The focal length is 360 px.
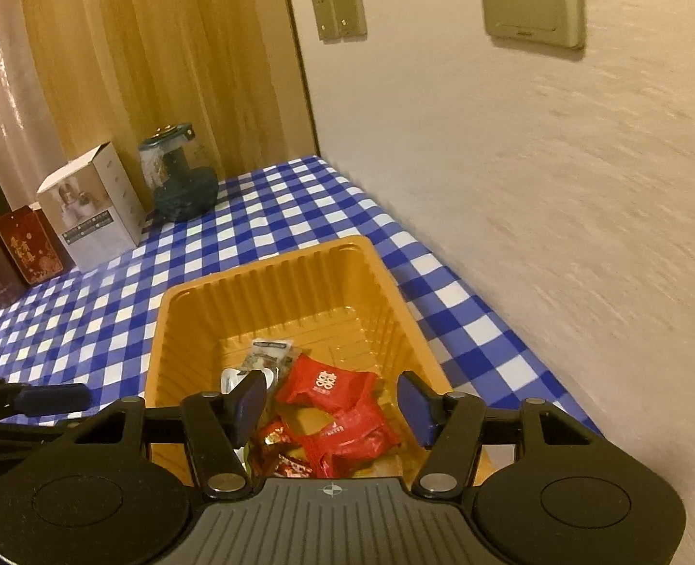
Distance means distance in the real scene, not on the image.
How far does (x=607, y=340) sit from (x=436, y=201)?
23.3 centimetres

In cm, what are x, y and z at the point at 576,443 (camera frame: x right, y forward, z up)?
(5.6, 6.8, -3.8)

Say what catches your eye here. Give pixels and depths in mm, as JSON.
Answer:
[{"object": "tray", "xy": [261, 267], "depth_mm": 340}]

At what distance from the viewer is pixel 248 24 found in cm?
53.1

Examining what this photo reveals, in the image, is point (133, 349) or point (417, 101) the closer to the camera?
point (417, 101)

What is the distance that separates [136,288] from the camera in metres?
0.462

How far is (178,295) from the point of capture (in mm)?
328

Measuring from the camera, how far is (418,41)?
0.924 ft

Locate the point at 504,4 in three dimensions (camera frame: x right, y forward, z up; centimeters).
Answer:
(10.5, 16.7, 18.2)

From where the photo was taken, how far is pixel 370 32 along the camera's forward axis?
1.154 ft

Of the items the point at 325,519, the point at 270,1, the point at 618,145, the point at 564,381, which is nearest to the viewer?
the point at 325,519

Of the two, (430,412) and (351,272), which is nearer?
(430,412)

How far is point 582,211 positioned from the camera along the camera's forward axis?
0.196 m

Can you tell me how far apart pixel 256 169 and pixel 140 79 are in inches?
12.28

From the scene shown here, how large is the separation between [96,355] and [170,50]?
53.8cm

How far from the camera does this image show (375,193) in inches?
21.24

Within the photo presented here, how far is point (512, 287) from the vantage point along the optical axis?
29.9cm

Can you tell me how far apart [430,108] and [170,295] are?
0.313 metres
